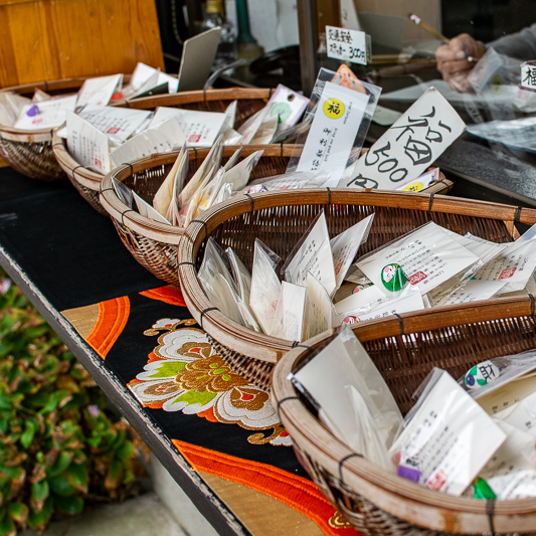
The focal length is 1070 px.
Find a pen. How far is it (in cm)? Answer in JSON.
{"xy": [434, 33], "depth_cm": 147.8}
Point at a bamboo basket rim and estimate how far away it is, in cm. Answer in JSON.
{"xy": [305, 197], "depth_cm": 111.9}
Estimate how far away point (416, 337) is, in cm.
88.4
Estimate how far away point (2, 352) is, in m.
1.714
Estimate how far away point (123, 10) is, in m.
1.846
